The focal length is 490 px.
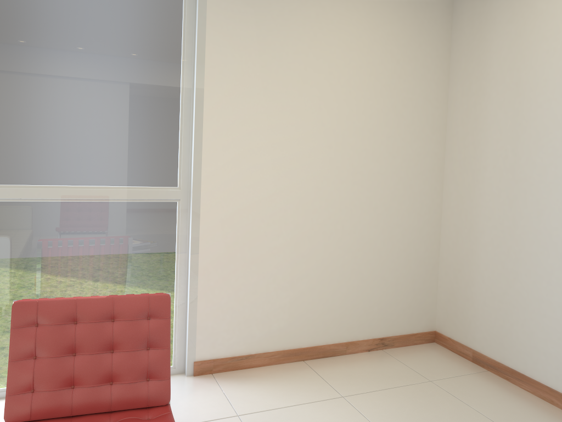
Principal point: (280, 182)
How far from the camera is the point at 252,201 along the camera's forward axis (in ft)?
11.1

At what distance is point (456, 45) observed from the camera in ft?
13.0

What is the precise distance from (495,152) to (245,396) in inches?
95.8

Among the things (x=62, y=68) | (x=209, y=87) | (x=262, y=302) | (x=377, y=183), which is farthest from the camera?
(x=377, y=183)

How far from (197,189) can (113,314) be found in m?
1.14

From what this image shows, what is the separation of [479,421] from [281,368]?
4.32ft

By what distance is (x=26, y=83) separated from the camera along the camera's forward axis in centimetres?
286

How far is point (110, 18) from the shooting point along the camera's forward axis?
3023 millimetres

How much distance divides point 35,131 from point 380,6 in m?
2.58

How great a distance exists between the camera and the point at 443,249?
4.04m

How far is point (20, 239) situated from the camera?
290 centimetres

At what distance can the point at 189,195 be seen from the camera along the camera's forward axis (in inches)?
129

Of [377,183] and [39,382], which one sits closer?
[39,382]

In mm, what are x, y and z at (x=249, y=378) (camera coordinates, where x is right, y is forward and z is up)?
(-210, 3297, -1329)

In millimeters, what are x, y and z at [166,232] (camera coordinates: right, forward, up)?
(-766, 3238, -332)

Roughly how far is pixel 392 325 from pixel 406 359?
0.30 meters

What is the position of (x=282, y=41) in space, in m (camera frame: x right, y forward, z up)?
(0.01, 3.41, 0.99)

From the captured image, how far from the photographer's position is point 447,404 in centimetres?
305

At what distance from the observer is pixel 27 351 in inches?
84.2

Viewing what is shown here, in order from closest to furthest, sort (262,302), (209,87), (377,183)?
(209,87)
(262,302)
(377,183)

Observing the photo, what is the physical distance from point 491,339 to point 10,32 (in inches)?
149

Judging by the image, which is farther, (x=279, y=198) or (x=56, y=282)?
(x=279, y=198)
